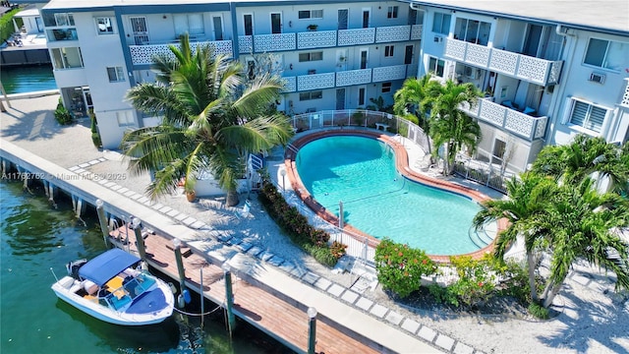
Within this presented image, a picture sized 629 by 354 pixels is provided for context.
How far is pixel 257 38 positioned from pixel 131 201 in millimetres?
14713

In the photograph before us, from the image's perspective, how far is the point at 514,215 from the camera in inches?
637

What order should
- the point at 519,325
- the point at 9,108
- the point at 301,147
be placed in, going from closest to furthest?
the point at 519,325, the point at 301,147, the point at 9,108

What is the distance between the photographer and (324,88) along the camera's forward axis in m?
34.9

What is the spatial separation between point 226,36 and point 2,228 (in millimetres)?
18923

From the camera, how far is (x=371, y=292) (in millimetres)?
18422

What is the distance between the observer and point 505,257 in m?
19.1

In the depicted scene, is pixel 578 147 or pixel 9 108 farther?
pixel 9 108

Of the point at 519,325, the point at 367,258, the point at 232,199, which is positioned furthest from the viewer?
the point at 232,199

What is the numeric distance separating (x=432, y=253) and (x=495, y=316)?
4628mm

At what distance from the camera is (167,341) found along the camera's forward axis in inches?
734

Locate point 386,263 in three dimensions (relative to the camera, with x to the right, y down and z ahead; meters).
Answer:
(2.96, 3.53, 17.66)

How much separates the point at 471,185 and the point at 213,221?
1557cm

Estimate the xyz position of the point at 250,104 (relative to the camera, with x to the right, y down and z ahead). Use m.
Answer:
(-3.18, -3.57, 21.28)

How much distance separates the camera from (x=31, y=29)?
64.0 metres

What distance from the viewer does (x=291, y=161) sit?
29.4m

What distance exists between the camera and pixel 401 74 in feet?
123

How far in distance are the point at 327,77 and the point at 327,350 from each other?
23190 mm

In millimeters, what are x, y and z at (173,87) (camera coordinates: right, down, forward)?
(-6870, -4381, 20969)

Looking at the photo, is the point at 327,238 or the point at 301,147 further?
the point at 301,147

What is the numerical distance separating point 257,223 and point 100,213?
323 inches

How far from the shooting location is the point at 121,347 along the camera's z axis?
60.7 ft

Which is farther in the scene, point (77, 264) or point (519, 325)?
point (77, 264)
